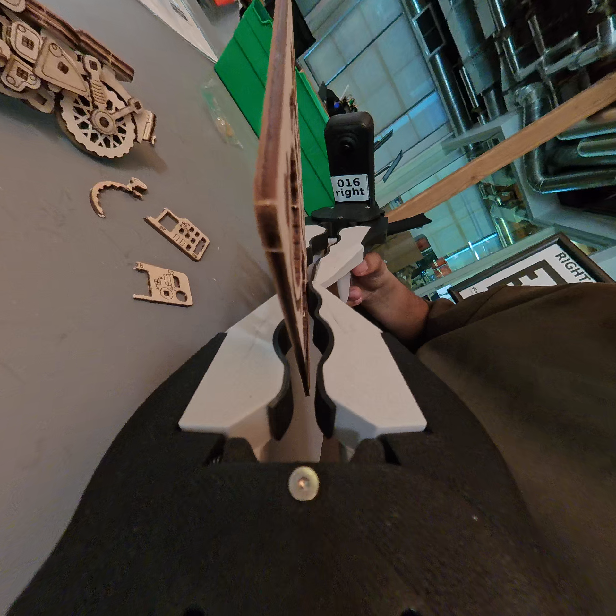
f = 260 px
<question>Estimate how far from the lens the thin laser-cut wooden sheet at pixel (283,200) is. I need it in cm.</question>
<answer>Approx. 5.2 cm</answer>
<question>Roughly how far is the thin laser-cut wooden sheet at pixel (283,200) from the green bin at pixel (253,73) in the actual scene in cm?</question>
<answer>Approx. 46.3 cm</answer>
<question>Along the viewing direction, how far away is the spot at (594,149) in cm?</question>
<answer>Approx. 216.1 cm</answer>
